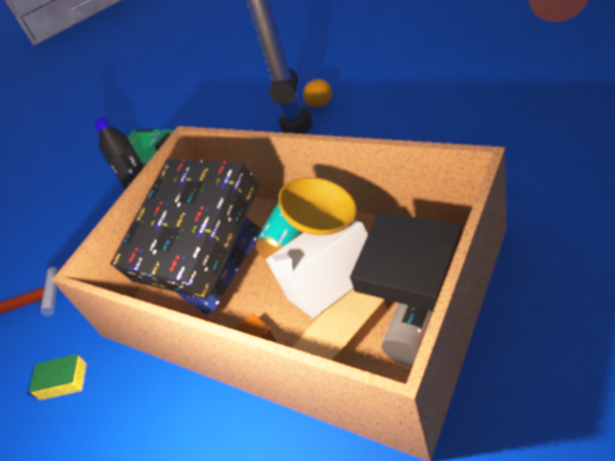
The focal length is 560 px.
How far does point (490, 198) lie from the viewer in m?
0.80

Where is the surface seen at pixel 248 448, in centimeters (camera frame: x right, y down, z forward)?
(-8.4, 30.9, 79.4)

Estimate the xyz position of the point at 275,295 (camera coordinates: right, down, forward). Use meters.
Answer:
(-0.056, 0.112, 0.966)

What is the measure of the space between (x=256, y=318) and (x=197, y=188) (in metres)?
0.23

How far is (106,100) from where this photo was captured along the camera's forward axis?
163.3 centimetres

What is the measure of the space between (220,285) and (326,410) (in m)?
0.28

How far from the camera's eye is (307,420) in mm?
804

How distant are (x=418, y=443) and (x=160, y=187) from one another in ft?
1.78

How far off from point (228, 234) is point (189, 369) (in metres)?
0.24

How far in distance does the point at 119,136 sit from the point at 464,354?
2.661 ft

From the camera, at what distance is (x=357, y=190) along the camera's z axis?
3.313ft

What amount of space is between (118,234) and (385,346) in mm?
504

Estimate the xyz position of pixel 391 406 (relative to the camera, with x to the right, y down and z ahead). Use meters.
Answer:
(0.092, 0.198, 0.655)

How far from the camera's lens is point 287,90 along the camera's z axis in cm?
117.2

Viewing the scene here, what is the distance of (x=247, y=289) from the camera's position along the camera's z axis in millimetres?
990

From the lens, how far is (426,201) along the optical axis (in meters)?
0.96

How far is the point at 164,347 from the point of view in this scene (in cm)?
87.9

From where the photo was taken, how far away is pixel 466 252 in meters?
0.73
